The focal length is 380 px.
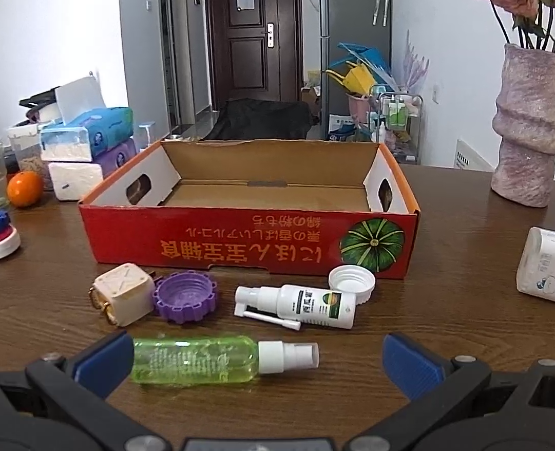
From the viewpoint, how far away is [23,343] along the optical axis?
27.0 cm

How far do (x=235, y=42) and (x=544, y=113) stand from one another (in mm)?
4573

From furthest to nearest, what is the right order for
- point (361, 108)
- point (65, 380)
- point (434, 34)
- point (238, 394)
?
point (361, 108) → point (434, 34) → point (238, 394) → point (65, 380)

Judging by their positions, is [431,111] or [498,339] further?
[431,111]

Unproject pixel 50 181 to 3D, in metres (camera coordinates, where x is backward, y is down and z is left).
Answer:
(-0.574, -0.081, 0.390)

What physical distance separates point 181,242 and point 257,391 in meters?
0.168

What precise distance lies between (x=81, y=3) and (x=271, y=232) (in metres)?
2.923

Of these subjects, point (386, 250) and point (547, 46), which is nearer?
point (386, 250)

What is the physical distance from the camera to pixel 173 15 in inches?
140.94

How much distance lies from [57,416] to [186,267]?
312 millimetres

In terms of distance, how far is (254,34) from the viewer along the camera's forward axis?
4.312m

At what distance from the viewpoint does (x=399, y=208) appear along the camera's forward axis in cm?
36.9

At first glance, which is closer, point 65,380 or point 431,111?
point 65,380

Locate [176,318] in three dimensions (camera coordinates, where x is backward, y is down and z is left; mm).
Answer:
(-295, 75, 82)

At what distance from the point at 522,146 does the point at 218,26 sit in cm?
460.6

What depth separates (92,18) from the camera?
7.563 feet

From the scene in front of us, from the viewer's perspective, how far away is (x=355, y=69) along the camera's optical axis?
250.0cm

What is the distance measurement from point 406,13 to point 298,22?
2.387 m

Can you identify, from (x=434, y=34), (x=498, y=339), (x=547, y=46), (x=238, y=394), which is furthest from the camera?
(x=434, y=34)

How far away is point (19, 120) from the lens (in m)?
2.702

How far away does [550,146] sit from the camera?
1.456ft

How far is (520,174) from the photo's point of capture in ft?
1.642

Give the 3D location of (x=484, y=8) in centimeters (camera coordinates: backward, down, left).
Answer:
(-107.0, -79.1, -75.6)
